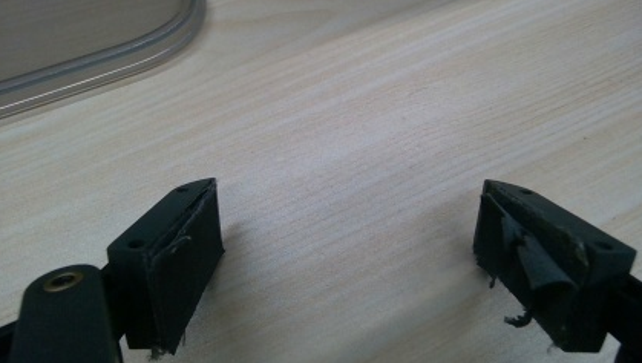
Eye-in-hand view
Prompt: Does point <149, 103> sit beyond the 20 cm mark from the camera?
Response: Nope

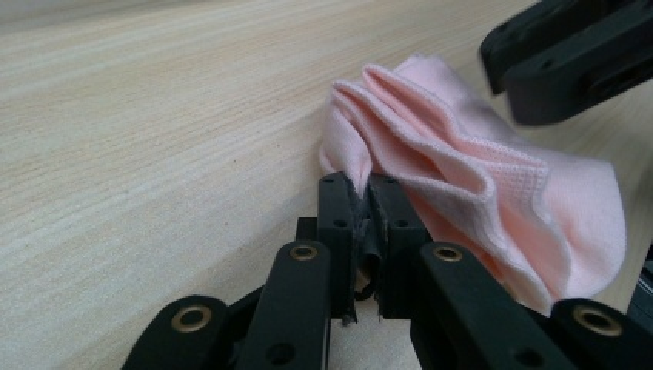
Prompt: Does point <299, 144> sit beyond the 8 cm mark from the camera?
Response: Yep

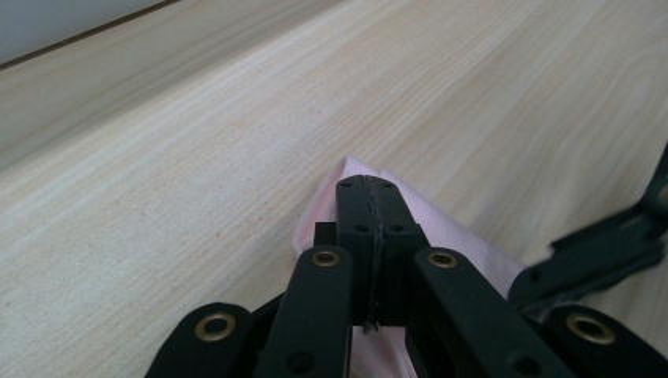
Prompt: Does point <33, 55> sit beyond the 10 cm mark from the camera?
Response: Yep

